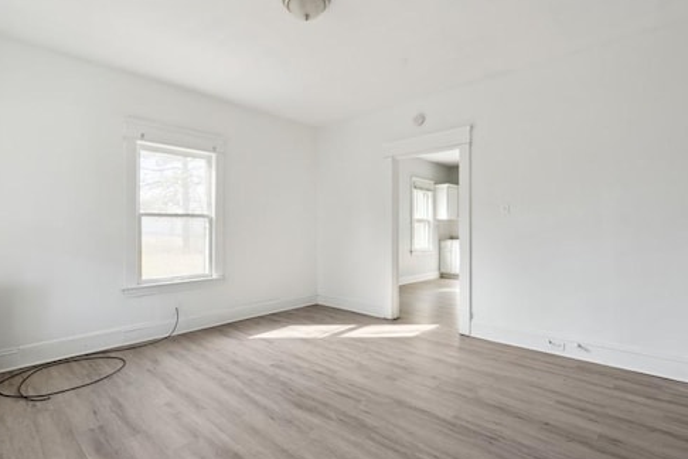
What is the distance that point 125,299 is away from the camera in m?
3.39

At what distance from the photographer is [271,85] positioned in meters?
3.89

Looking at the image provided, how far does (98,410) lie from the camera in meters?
2.21

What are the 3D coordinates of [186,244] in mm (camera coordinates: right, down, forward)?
(-1901, 177, 3989)

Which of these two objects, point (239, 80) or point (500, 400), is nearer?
point (500, 400)

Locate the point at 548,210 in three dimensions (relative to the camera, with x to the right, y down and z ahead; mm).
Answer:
(1959, -190, 3719)

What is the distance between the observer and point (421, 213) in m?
8.28

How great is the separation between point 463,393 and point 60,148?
4002mm

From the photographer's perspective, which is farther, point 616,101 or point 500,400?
point 616,101

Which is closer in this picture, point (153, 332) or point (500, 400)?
point (500, 400)

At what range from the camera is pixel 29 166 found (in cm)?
275

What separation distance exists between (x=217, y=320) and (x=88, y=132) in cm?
252

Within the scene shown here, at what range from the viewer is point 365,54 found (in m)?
3.32

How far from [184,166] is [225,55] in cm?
143

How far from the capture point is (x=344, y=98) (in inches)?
173

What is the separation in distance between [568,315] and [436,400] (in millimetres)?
1801

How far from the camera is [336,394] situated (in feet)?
8.66

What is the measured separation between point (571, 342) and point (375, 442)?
2462 mm

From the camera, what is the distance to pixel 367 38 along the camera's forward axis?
304 cm

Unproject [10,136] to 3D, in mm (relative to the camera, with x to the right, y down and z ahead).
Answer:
(-2838, -787, 2651)

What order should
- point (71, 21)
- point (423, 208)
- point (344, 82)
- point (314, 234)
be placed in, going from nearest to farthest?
1. point (71, 21)
2. point (344, 82)
3. point (314, 234)
4. point (423, 208)

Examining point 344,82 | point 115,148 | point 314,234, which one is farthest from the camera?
point 314,234

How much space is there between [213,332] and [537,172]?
12.8 feet
